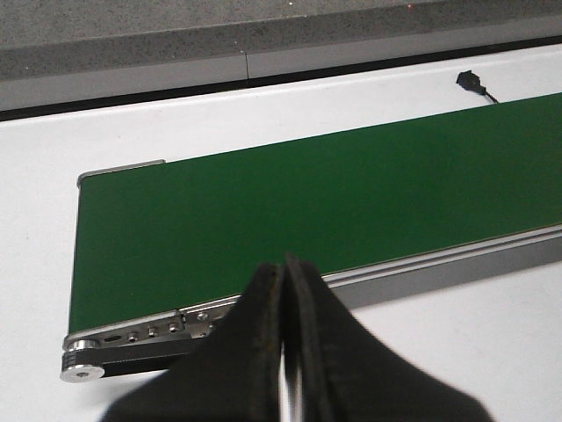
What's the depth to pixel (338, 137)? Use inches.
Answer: 16.7 in
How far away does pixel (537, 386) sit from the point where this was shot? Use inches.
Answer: 13.4 in
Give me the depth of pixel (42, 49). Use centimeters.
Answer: 49.4 cm
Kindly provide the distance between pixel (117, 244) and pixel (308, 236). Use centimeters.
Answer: 15.5 cm
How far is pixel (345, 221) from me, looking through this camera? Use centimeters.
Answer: 36.0 cm
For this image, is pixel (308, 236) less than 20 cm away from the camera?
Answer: no
